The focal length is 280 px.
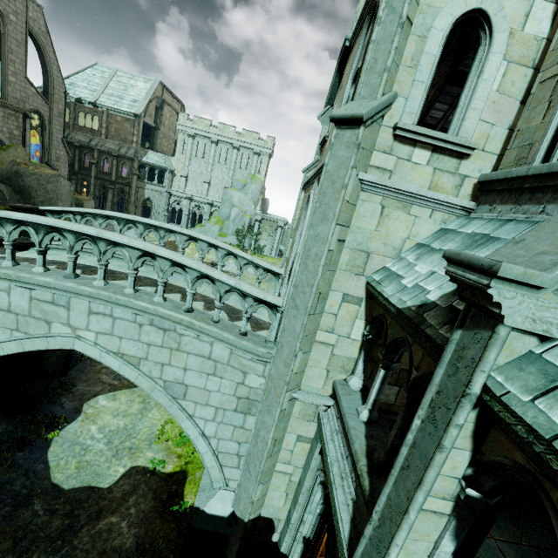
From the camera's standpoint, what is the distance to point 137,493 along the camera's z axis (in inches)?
342

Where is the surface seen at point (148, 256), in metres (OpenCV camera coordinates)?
(-2.86, -0.49, 6.12)

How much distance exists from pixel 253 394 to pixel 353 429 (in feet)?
8.94

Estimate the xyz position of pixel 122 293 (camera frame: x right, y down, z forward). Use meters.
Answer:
(-3.45, 0.32, 6.16)

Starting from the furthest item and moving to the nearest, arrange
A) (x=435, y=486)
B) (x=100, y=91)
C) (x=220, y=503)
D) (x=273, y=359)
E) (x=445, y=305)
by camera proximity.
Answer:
(x=100, y=91), (x=220, y=503), (x=273, y=359), (x=445, y=305), (x=435, y=486)

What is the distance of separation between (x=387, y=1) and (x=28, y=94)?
36485mm

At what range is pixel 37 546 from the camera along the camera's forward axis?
23.6ft

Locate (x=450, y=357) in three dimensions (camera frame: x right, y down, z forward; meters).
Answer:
(1.66, 0.76, 2.71)

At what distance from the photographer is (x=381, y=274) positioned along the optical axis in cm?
533

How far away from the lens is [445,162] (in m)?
5.11

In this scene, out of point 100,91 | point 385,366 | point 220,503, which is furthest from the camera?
point 100,91

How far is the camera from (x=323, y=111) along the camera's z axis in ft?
37.4

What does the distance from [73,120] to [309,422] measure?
160 ft

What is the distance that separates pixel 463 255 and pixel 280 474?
7036 mm

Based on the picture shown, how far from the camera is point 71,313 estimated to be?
6246 millimetres

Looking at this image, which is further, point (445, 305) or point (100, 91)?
point (100, 91)

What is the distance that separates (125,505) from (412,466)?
31.1 feet

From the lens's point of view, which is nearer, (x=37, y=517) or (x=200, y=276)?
(x=200, y=276)

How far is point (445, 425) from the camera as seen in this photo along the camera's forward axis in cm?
255

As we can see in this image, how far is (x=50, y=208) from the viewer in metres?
8.76

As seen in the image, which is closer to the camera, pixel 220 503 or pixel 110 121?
pixel 220 503

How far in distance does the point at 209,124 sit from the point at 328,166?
41563 mm

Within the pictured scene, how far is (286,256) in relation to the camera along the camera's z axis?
13.0 meters
